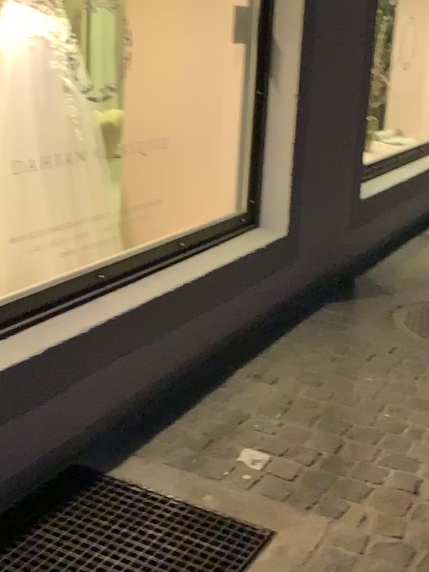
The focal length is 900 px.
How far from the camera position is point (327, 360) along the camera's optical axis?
3.49m

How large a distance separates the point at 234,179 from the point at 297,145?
32 cm

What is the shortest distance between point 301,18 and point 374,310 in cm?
135

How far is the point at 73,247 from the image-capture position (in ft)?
11.5

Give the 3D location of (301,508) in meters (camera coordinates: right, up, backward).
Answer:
(0.24, -0.60, -2.49)

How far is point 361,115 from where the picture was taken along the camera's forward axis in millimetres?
4320

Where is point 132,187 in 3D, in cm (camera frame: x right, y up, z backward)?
(-37, 44, -402)

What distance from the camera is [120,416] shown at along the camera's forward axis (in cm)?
292

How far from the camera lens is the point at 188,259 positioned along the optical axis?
11.0 ft

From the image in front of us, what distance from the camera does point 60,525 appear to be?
2.37 m

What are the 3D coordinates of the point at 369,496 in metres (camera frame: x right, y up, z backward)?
(0.44, -0.59, -2.57)

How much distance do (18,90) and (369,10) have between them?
1798 millimetres

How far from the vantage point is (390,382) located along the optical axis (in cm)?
334

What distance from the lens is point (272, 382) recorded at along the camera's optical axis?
10.8 ft

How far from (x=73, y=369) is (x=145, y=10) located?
6.18 ft

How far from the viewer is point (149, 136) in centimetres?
398
